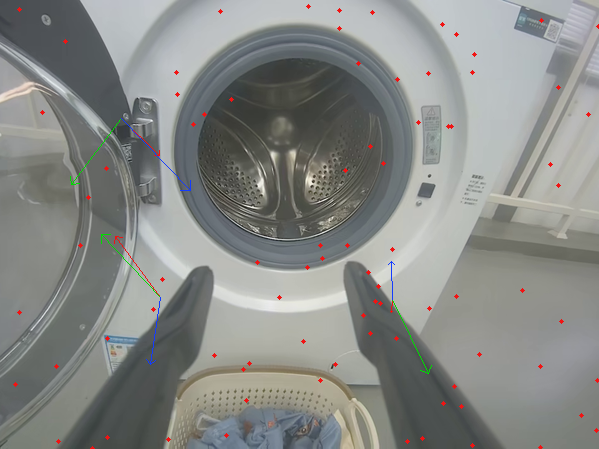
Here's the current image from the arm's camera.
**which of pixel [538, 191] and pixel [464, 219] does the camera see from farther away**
pixel [538, 191]

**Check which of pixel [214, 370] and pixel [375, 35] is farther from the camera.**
pixel [214, 370]

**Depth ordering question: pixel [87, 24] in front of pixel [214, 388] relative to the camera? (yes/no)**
yes

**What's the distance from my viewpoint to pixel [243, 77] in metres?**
0.354 meters

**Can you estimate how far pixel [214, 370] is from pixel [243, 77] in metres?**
0.426 meters

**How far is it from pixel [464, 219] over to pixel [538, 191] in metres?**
1.180 meters

